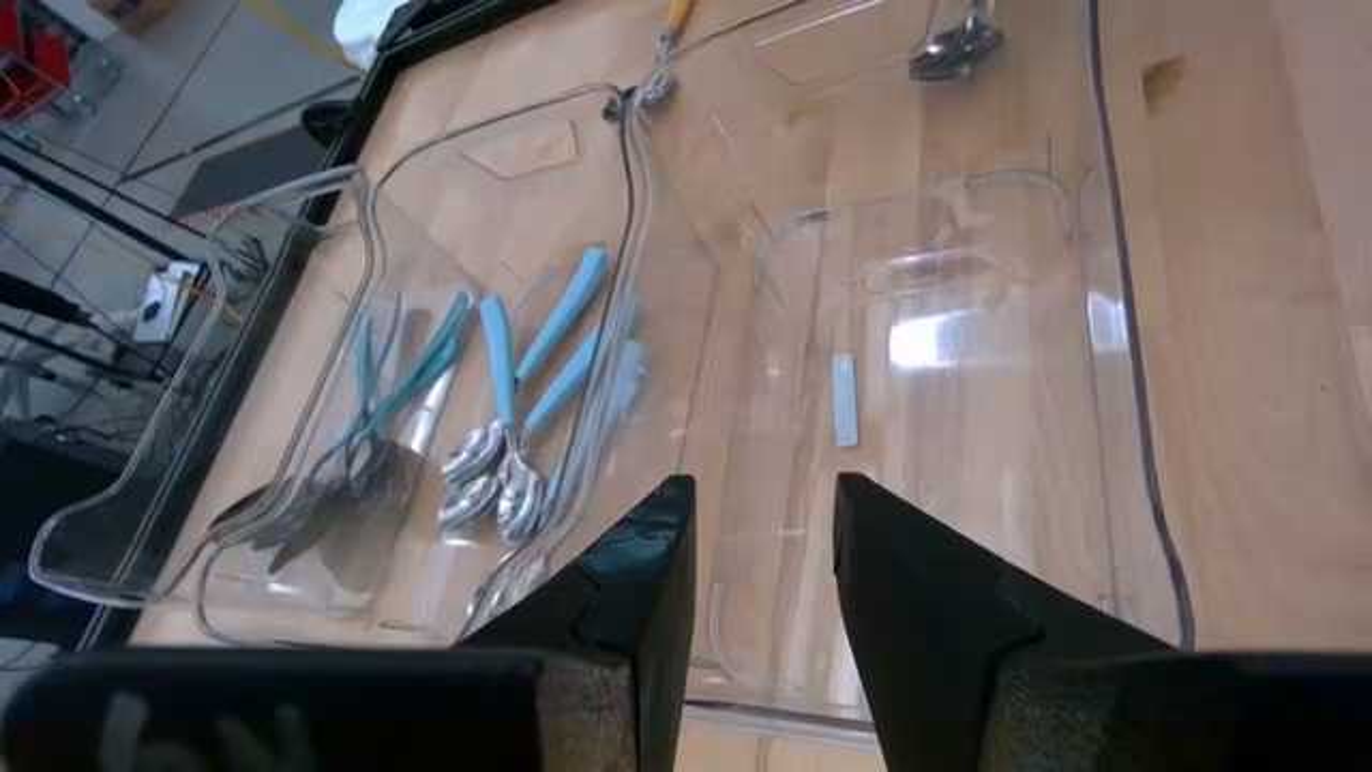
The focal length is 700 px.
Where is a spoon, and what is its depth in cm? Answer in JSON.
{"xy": [479, 449], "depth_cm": 38.9}
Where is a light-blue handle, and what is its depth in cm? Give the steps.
Pixel: (579, 292)
Opposite edges: (526, 380), (604, 250)
Span in pixels = sqrt((604 - 526)^2 + (380 - 250)^2) = 152 px
Actual span ≈ 9.0 cm
Depth = focal length * actual span / span in pixels = 700 * 9.0 / 152 = 41.4 cm
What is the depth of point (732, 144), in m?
0.414
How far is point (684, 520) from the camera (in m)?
0.088
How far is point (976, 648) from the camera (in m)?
0.060
